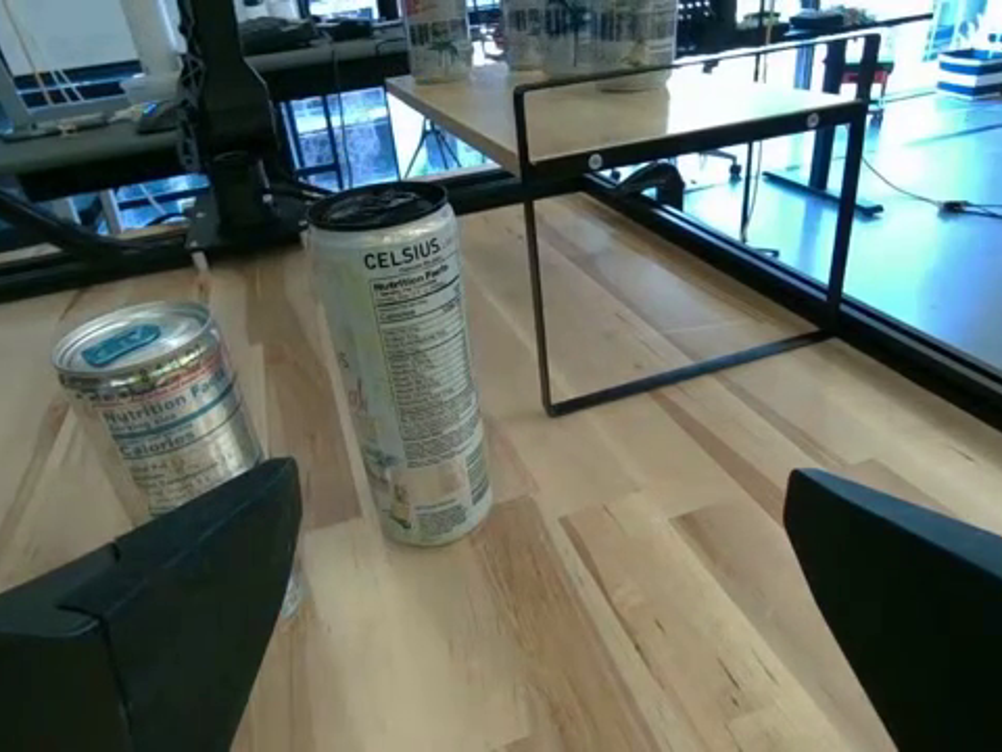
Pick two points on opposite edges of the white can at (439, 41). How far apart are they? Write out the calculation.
Actual span ≈ 5.3 cm
Endpoints: (410, 41), (470, 41)
Span in the image = 470 − 410 = 60 px
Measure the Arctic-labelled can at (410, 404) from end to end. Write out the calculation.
Actual span ≈ 15.8 cm
Endpoints: (375, 187), (434, 544)
Span in the image = √((434 − 375)² + (544 − 187)²) = 362 px
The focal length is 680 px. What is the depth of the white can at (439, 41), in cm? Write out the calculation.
Depth = focal length × actual span / span in the image = 680 × 5.3 / 60 = 60.1 cm
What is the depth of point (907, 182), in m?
3.224
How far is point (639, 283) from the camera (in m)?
0.542
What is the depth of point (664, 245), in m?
0.605
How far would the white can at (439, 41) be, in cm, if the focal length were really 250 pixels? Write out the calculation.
Depth = focal length × actual span / span in the image = 250 × 5.3 / 60 = 22.1 cm
